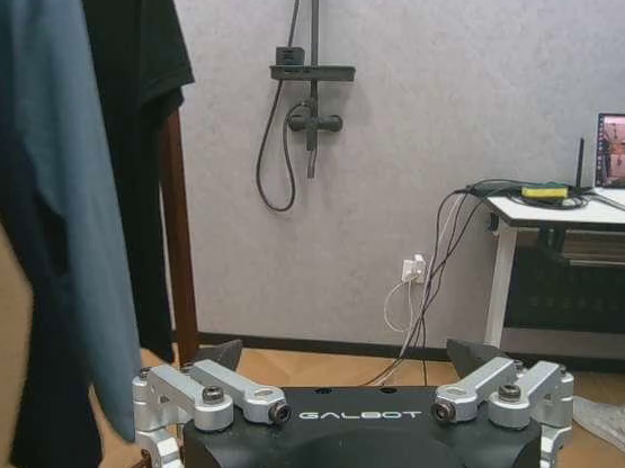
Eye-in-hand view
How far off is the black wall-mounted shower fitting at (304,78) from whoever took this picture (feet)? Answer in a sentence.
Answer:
Measured from the camera, the black wall-mounted shower fitting at (304,78) is 4.7 ft away.
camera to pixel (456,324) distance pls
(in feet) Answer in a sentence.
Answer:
Pixel (456,324) sits 5.6 ft from the camera.
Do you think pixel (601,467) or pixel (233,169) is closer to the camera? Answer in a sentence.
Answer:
In this photo, of pixel (601,467) and pixel (233,169), the one closer to the camera is pixel (601,467).
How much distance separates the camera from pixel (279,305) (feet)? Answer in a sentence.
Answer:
As far as I can tell, pixel (279,305) is 5.9 ft from the camera.
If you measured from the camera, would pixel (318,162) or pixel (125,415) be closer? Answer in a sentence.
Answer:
Looking at pixel (318,162) and pixel (125,415), the camera sits closer to pixel (125,415).
